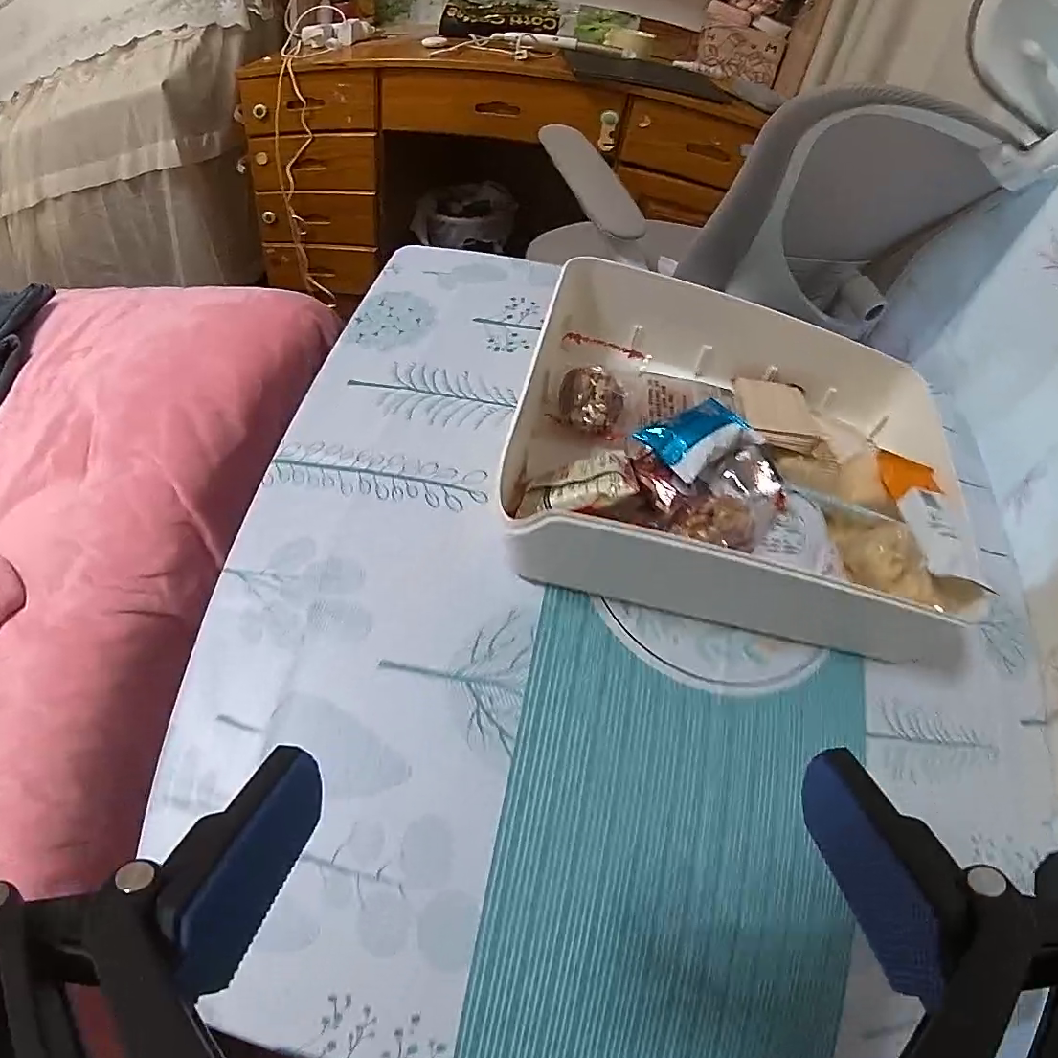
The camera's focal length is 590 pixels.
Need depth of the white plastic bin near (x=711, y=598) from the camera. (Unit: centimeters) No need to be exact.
34
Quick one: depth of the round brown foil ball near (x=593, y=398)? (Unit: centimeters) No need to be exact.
40
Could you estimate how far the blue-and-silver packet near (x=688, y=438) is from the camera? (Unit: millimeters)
335
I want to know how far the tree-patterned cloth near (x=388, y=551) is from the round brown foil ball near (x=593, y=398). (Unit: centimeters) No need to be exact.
18
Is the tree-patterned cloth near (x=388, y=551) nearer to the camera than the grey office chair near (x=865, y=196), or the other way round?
tree-patterned cloth
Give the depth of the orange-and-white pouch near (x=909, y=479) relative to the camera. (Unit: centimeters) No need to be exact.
37
